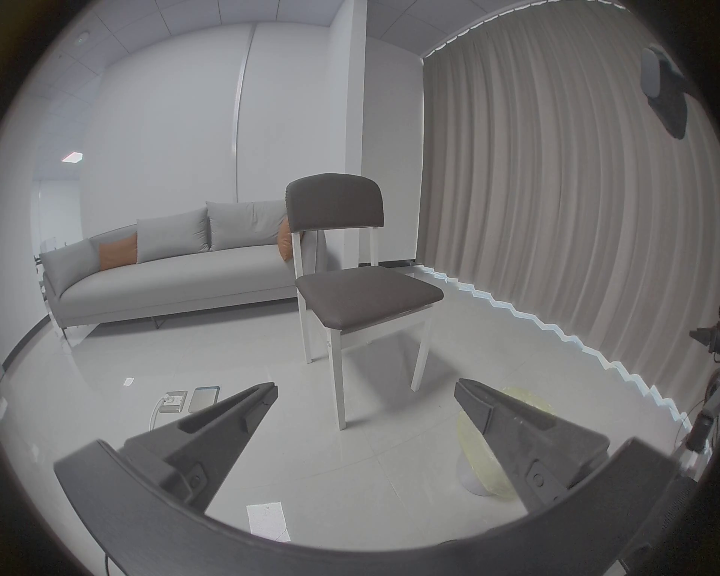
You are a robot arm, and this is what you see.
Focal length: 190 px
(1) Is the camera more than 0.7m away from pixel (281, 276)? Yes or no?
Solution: yes
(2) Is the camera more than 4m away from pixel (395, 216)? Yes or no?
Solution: no
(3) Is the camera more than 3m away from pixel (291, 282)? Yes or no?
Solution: no
